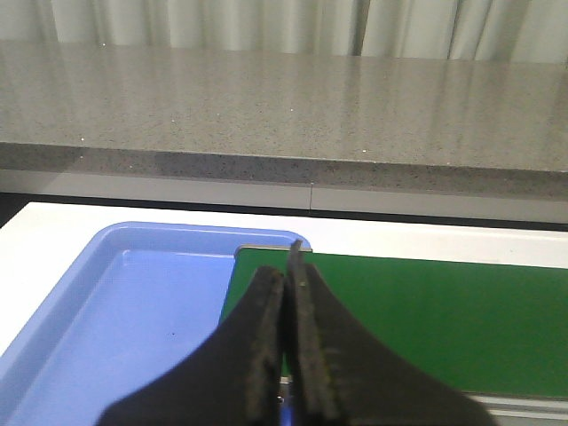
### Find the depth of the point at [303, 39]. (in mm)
Approx. 1057 mm

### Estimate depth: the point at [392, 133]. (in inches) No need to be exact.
Approx. 26 in

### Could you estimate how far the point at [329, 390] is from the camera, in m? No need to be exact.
Approx. 0.06 m

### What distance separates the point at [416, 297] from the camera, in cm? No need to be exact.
Approx. 40 cm

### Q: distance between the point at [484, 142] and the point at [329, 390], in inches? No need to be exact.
Approx. 26 in

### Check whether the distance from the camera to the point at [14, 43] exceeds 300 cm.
No

